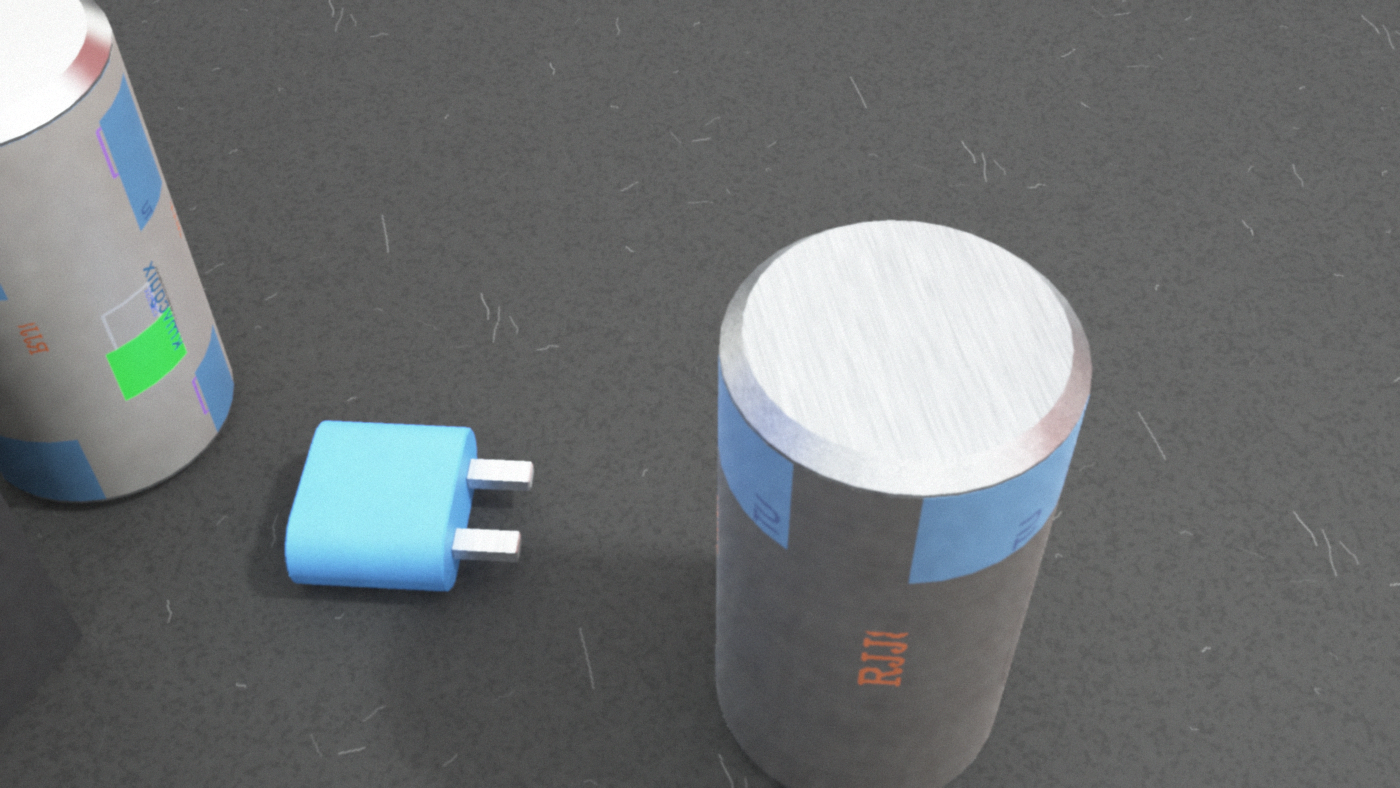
<question>how far past the can seen at 885,496 is the spot at pixel 17,184, depth-wise
(A) 20.5cm
(B) 14.1cm
(C) 9.7cm
(D) 6.7cm</question>
<answer>(D)</answer>
<question>Does the charger seen at 394,507 appear closer to the camera than the spot at pixel 729,458 in this picture?
(A) Yes
(B) No</question>
<answer>(B)</answer>
<question>How far is the spot at pixel 913,173 from where the picture was taken?
(A) 13.5cm
(B) 47.9cm
(C) 25.4cm</question>
<answer>(B)</answer>
<question>What's the range from the camera to the spot at pixel 999,367?
(A) 6.6cm
(B) 13.1cm
(C) 26.0cm
(D) 51.5cm</question>
<answer>(C)</answer>
<question>How far is it from the can seen at 885,496 over to the charger seen at 394,507?
(A) 7.2cm
(B) 15.8cm
(C) 10.7cm
(D) 4.8cm</question>
<answer>(B)</answer>
<question>Depth to the spot at pixel 486,486, please.
(A) 38.5cm
(B) 23.0cm</question>
<answer>(A)</answer>
